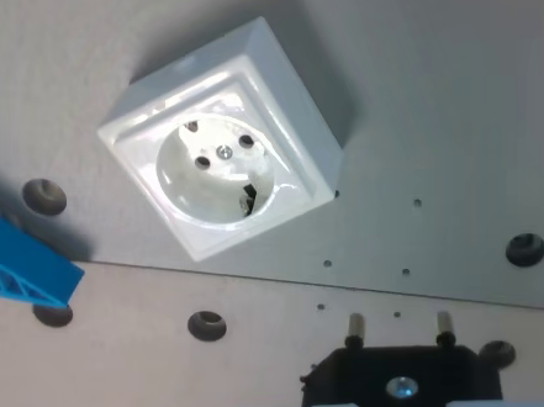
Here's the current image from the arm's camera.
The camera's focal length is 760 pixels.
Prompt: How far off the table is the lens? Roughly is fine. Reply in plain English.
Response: The camera is 0.29 metres above the table.

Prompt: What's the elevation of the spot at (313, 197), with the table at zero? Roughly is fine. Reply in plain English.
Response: The spot at (313, 197) is 0.05 metres above the table.

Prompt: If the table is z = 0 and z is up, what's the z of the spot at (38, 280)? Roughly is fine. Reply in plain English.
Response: The spot at (38, 280) is 0.03 metres above the table.

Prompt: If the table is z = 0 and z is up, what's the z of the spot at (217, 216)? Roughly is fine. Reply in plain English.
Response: Measured up from the table, the spot at (217, 216) is at 0.05 metres.

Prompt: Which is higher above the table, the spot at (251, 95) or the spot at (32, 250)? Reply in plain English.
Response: The one that's higher is the spot at (251, 95).

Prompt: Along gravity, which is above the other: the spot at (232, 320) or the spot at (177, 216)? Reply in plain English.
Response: The one that's higher is the spot at (177, 216).

